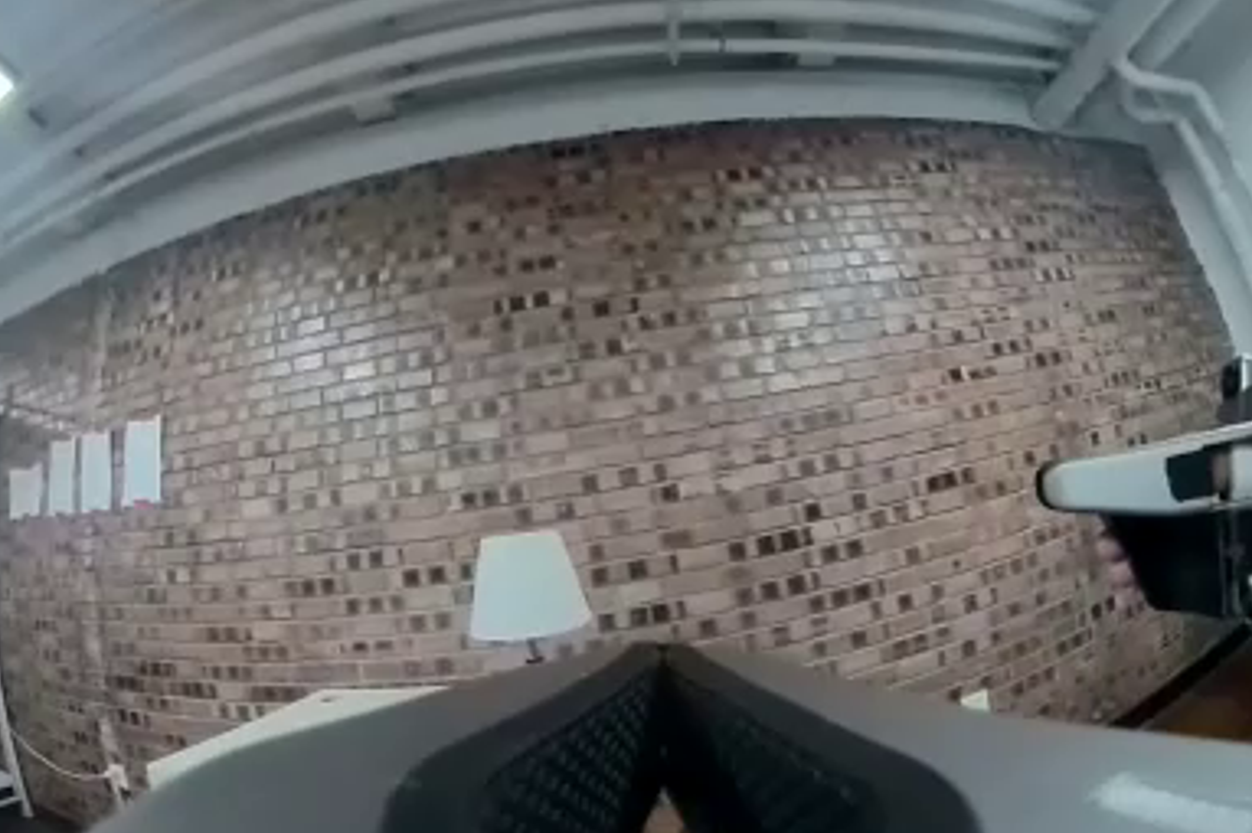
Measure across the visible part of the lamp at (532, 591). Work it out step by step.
True size ≈ 19.1 cm
Endpoints: (526, 644), (540, 531)
Apparent size = √((540 − 526)² + (644 − 531)²) = 114 px
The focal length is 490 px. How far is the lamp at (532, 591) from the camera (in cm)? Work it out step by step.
Depth = focal length × true size / apparent size = 490 × 19.1 / 114 = 82.1 cm
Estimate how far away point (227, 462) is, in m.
1.256
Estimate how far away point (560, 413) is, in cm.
133.1
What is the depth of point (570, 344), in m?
1.381
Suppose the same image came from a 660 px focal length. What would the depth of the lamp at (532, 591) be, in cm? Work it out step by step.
Depth = focal length × true size / apparent size = 660 × 19.1 / 114 = 110.6 cm
